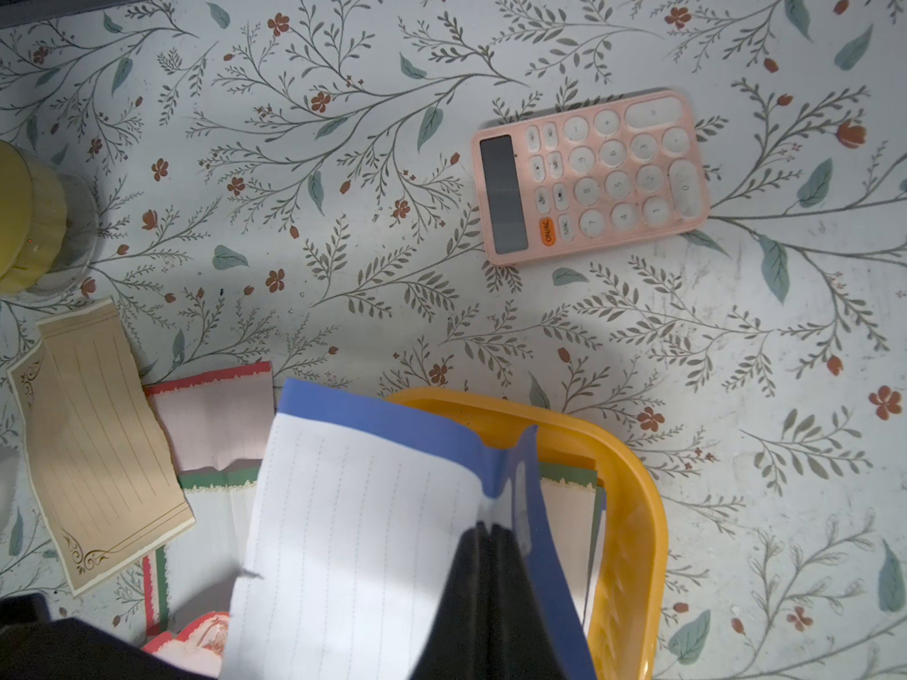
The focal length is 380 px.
How long is the pink calculator at column 590, row 178 in actual size in cm? Just the number.
14.0
Is the pink calculator at column 590, row 178 small enough across to fit a 15 cm opening? Return a boolean.
true
